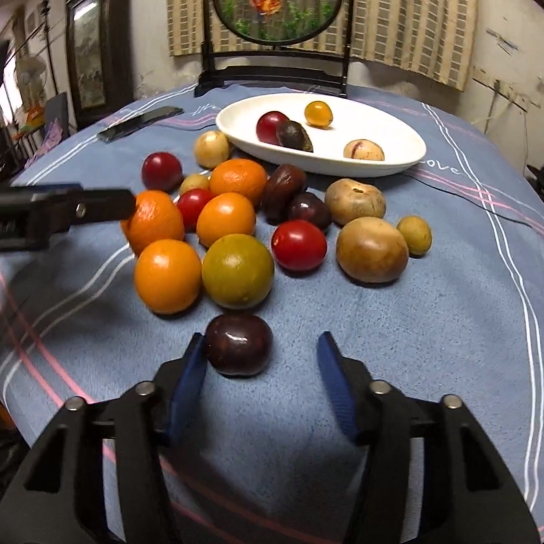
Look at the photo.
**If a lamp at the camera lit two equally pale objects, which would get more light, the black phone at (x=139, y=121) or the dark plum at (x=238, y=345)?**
the dark plum

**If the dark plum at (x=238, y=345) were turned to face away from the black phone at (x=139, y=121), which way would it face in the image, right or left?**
right

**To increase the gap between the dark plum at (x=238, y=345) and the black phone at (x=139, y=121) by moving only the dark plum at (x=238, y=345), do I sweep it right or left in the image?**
right

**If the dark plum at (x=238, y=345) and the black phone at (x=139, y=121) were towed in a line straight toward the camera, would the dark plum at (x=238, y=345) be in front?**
yes

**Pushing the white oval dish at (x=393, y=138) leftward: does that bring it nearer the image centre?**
yes

